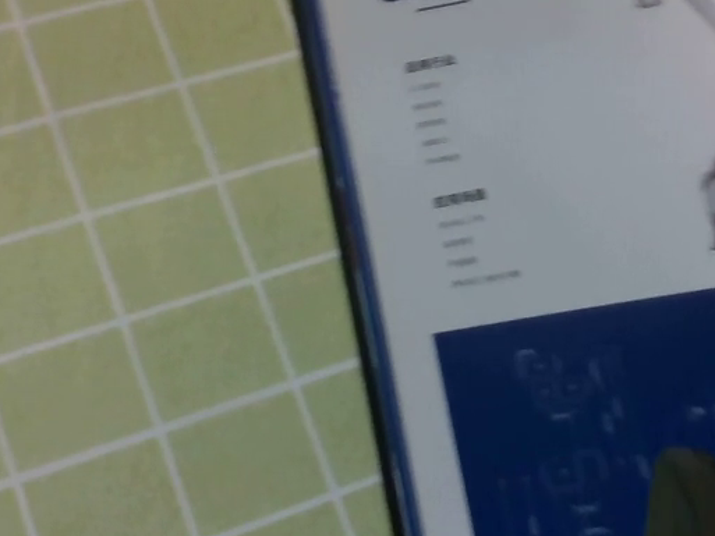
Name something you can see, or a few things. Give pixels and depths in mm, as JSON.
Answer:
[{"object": "book", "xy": [573, 162], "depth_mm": 352}]

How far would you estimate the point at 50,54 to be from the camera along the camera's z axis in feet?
1.220

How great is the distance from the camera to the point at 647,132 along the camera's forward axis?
0.358m

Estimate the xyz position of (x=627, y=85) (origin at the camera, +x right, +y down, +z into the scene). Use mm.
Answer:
(117, -79, 365)

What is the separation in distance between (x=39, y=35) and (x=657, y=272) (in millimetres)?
280

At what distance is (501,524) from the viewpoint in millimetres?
307

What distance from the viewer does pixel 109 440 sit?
325mm

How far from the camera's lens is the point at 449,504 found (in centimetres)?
30.9

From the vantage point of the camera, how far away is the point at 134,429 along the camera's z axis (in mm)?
327

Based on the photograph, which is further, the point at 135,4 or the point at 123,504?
the point at 135,4

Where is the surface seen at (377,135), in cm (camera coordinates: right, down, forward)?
(0.8, -5.5, 35.4)

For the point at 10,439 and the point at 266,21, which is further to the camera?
the point at 266,21

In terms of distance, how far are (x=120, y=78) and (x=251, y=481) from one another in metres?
0.181

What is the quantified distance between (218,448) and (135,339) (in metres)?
0.055

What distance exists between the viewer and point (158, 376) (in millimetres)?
334

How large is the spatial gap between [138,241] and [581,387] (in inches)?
7.37

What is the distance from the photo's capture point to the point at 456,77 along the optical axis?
0.362 metres
